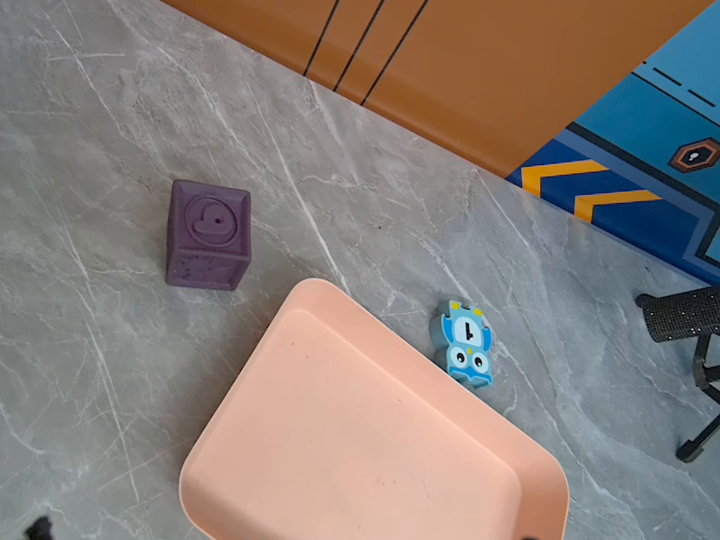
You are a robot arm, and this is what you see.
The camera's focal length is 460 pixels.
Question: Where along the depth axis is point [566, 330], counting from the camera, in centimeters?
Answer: About 52.1 cm from the camera.

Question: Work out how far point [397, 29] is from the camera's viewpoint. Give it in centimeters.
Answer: Close to 47.3 cm.

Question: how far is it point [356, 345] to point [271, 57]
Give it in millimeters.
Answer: About 313 mm apart.

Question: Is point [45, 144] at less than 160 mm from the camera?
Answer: No.

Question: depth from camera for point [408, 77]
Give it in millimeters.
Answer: It's roughly 513 mm from the lens.

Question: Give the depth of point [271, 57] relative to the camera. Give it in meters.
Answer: Looks like 0.506 m.

